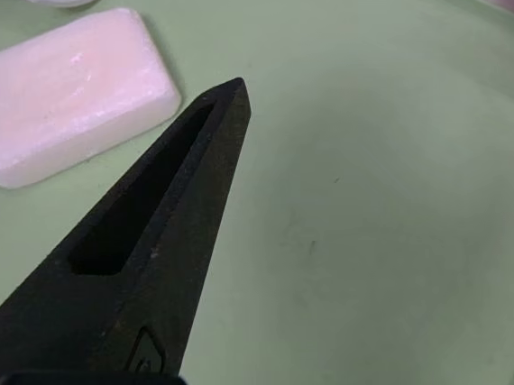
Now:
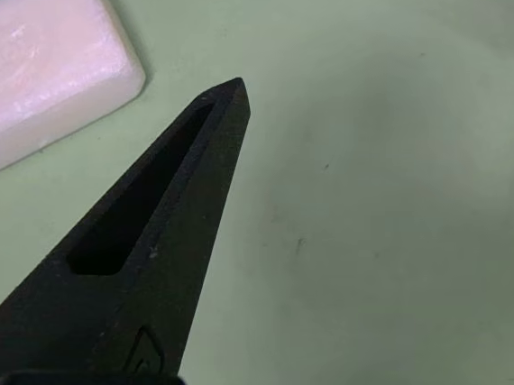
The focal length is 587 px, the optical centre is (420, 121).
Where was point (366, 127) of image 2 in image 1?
[370, 149]
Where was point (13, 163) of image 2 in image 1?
[63, 170]
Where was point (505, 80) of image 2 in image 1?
[489, 113]
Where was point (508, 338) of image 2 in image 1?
[486, 329]
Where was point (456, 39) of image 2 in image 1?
[448, 76]
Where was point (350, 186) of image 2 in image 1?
[356, 198]
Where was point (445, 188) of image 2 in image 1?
[436, 203]
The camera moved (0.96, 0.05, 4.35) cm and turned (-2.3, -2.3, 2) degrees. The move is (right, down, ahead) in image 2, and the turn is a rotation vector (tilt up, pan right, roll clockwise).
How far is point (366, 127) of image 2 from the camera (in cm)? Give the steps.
In image 1: (370, 149)
Lens distortion: small
With the camera's turn undone = (370, 149) rotated by (2.3, 2.3, -2) degrees = (394, 127)
Parallax in x = 394 - 366 = 28 px
Pixels from centre = 394 - 420 = -26 px
Depth = (focal length * move right - pixels from centre * move ahead) / parallax = (587 * 0.96 - (-26) * 4.35) / 28 = (563.52 - (-113.1)) / 28 = 676.62 / 28 = 24.2 cm
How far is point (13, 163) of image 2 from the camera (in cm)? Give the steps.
In image 1: (63, 170)
Lens distortion: small
With the camera's turn undone = (63, 170) rotated by (2.3, 2.3, -2) degrees = (97, 157)
Parallax in x = 97 - 13 = 84 px
Pixels from centre = 97 - 420 = -323 px
Depth = (focal length * move right - pixels from centre * move ahead) / parallax = (587 * 0.96 - (-323) * 4.35) / 84 = (563.52 - (-1405.05)) / 84 = 1968.57 / 84 = 23.4 cm
